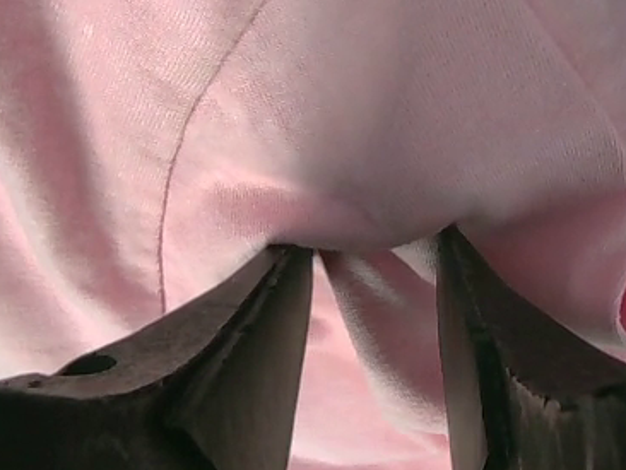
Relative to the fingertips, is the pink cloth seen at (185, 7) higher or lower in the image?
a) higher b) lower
a)
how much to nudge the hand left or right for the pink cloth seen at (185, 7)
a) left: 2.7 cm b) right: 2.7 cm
a)
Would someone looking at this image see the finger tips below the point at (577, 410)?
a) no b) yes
a)
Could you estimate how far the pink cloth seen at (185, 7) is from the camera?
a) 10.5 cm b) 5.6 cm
a)
